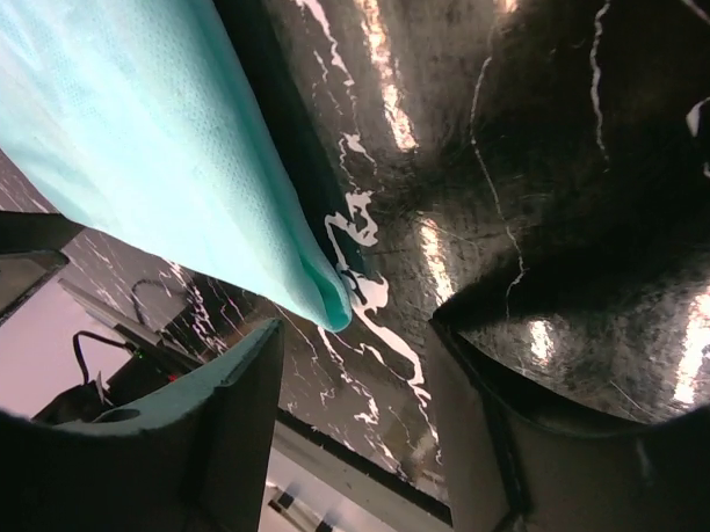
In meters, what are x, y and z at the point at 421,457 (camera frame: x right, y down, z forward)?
(0.037, 0.107, 0.253)

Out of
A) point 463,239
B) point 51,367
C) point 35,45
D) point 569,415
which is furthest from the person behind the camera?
point 51,367

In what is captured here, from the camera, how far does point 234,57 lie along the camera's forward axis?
0.369ft

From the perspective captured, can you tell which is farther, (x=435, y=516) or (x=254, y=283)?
(x=435, y=516)

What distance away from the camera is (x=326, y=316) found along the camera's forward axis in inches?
6.38

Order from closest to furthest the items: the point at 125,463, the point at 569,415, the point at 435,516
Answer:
the point at 125,463 → the point at 569,415 → the point at 435,516

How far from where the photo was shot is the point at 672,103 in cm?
6.7

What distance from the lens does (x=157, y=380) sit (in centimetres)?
58.0

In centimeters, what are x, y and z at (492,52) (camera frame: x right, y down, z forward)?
(2.4, -3.7, 7.8)

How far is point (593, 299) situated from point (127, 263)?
34.6cm

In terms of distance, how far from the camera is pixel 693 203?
75mm

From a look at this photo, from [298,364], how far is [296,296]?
129 millimetres

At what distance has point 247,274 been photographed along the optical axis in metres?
0.179

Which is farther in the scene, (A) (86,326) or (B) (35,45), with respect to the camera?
(A) (86,326)

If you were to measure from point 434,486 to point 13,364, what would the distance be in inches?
30.77

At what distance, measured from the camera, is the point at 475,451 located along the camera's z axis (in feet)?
0.291

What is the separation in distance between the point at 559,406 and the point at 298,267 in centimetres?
9.0

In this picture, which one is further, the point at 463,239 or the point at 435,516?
the point at 435,516

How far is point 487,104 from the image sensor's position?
85mm

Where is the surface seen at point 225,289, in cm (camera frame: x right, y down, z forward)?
(-7.2, 1.3, 25.3)

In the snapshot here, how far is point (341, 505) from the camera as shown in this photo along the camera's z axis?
549mm

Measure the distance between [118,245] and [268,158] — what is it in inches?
10.05

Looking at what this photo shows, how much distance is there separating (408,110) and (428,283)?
0.182 ft
